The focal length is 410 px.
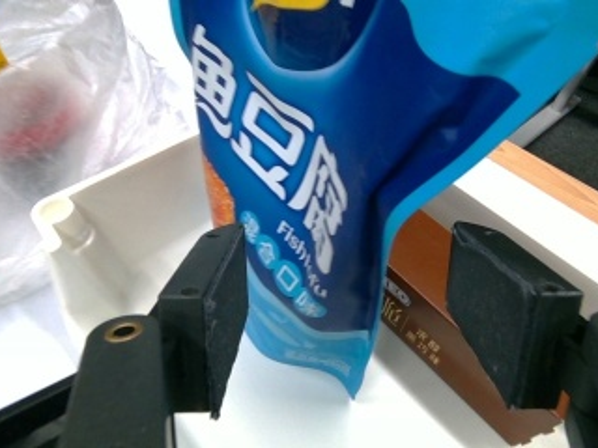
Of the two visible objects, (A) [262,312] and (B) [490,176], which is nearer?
(A) [262,312]

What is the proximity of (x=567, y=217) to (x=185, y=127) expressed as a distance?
1.096ft

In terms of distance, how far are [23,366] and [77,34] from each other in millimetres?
198

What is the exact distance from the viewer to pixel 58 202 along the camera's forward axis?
21.7 centimetres

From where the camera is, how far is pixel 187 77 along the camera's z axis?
1.419 ft

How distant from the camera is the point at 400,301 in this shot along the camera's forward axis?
236mm

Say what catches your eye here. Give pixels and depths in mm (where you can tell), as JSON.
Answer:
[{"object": "brown box", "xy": [427, 308], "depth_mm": 221}, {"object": "white tray", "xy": [118, 219], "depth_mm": 250}, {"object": "blue pouch", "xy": [357, 168]}]

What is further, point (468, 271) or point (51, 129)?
point (51, 129)

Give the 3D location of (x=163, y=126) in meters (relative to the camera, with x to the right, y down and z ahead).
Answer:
(-0.113, -0.082, 0.344)

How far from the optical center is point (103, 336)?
64 mm

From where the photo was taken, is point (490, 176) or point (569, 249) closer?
point (569, 249)

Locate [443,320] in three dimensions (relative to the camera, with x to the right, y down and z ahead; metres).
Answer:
(0.078, 0.052, 0.214)

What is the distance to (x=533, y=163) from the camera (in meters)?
0.394

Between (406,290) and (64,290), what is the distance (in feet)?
0.605

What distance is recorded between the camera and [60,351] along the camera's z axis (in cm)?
24.9

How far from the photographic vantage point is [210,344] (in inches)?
2.82

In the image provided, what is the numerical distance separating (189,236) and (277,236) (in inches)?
6.37

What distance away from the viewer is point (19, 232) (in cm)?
22.8
